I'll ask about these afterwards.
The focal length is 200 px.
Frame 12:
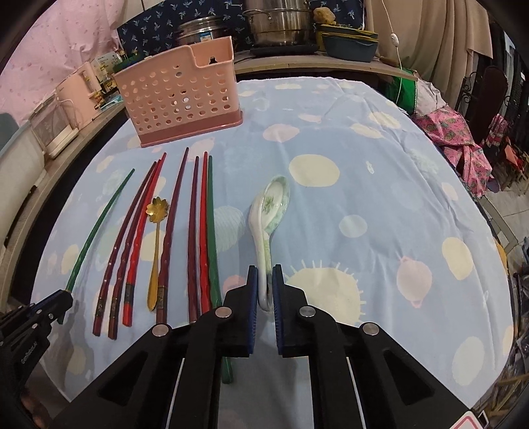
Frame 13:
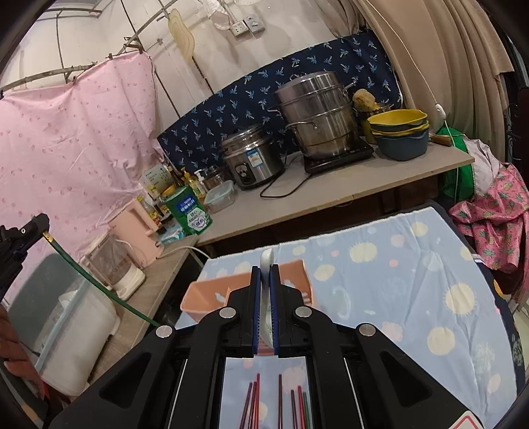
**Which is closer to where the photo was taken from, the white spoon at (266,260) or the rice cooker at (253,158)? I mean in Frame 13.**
The white spoon.

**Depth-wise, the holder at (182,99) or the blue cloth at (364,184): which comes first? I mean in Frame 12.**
The blue cloth.

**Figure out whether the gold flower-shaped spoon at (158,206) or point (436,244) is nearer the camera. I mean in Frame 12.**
Point (436,244).

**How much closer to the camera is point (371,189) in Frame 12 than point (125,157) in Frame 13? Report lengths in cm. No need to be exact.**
72 cm.

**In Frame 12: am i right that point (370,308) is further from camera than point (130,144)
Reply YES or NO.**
NO.

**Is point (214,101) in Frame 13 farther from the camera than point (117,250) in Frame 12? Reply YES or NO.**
YES.

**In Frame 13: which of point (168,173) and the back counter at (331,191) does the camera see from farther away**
Point (168,173).

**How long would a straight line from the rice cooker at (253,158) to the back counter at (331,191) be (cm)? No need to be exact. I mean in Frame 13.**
~39 cm.

